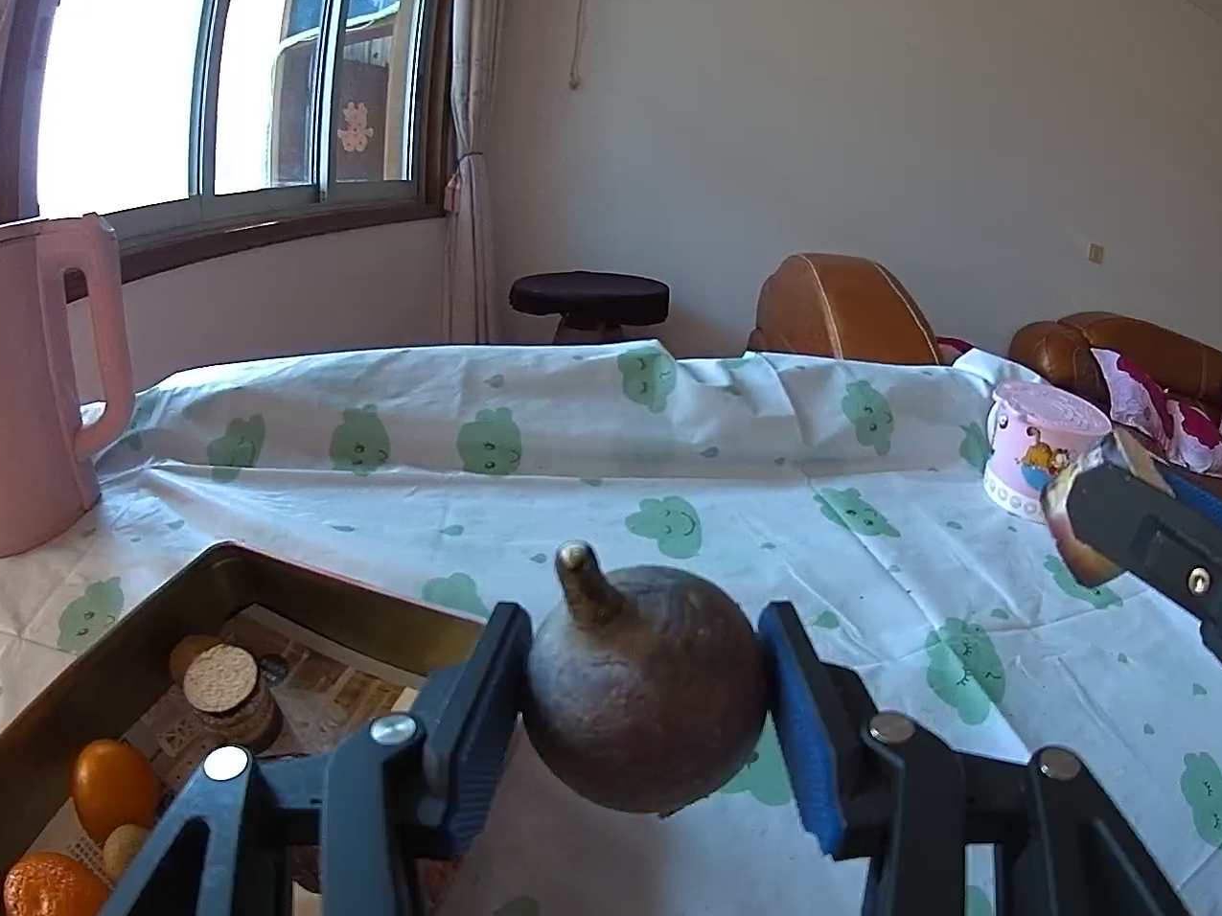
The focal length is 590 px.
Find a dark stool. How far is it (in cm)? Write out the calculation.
Location: (592, 303)
Edges: (514, 309), (668, 303)
Size in the image = √((668 − 514)² + (309 − 303)²) = 154 px
Real size ≈ 55.5 cm
Depth = focal length × real size / size in the image = 590 × 55.5 / 154 = 212.6 cm
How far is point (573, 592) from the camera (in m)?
0.095
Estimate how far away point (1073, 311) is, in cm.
217.4
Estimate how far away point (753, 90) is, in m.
2.043
